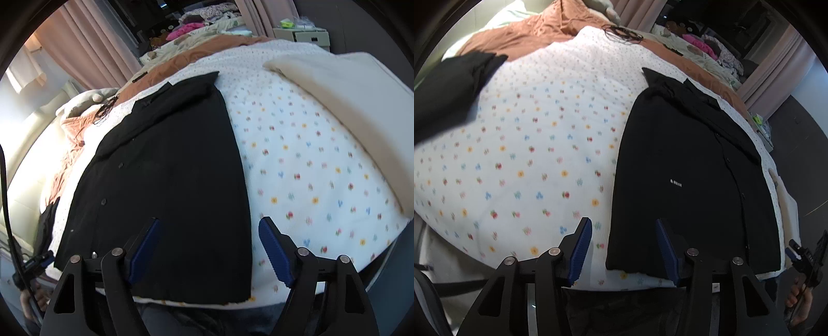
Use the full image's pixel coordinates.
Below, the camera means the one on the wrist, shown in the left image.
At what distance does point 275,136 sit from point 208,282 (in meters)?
0.193

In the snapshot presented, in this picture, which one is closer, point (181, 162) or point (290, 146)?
point (290, 146)

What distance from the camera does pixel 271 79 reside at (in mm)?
280

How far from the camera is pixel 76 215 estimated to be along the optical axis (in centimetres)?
31.0

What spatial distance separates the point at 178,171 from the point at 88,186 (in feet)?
1.132

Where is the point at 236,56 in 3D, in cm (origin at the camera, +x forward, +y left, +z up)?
(50.3, -11.3, 48.8)

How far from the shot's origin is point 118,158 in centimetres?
37.2

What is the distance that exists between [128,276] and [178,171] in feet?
0.562

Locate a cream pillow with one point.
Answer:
[349, 108]

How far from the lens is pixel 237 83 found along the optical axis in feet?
1.131

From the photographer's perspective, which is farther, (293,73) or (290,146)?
(293,73)

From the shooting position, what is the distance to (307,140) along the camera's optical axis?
17.3cm

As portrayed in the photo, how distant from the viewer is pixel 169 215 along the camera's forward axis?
18.2 cm

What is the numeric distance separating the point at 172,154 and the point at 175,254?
156mm

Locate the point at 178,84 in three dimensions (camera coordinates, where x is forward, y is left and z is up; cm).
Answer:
(49.2, 10.9, 33.3)

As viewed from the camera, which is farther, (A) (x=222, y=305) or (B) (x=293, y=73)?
(B) (x=293, y=73)

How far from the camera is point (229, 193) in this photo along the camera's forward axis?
171 millimetres

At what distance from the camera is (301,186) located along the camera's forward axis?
0.490 feet
